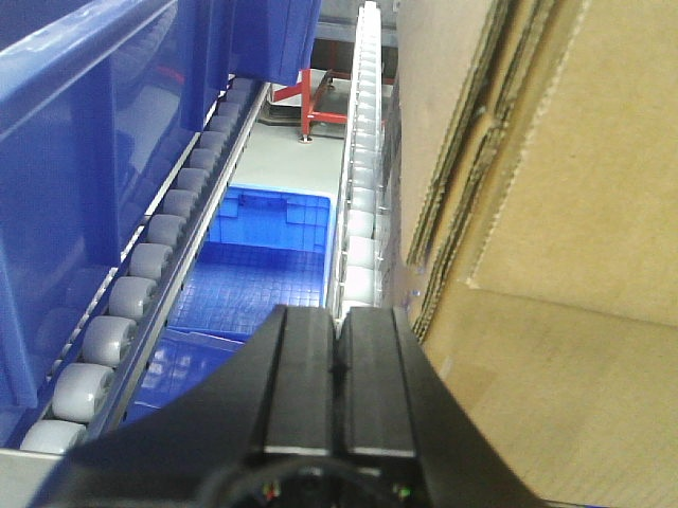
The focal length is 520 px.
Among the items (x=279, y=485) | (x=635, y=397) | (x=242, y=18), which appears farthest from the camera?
(x=242, y=18)

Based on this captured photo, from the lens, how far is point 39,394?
0.274 meters

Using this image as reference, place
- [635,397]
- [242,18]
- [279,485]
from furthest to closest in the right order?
[242,18]
[635,397]
[279,485]

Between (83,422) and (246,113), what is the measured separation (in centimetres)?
38.1

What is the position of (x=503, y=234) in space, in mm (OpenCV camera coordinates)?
(57, 2, 165)

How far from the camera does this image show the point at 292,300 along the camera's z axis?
41.06 inches

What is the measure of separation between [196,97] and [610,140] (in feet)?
1.209

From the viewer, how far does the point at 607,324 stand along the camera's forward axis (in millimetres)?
187

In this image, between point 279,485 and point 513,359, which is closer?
point 279,485

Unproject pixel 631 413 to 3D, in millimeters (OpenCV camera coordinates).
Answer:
(129, 77, 219)

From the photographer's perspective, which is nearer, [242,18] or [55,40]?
[55,40]

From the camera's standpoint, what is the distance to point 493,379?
0.696 ft

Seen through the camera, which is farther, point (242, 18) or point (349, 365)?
point (242, 18)

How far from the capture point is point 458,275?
0.184 m

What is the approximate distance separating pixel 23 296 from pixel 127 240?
0.417 ft

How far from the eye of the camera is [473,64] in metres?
0.170

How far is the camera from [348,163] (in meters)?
0.496

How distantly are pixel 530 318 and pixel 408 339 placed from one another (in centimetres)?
11.1

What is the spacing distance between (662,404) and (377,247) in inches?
8.33

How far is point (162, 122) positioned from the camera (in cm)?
38.1

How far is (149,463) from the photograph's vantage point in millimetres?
57

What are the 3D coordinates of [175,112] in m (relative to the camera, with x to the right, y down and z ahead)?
(-0.116, -0.091, 0.412)

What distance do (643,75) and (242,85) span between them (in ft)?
1.745
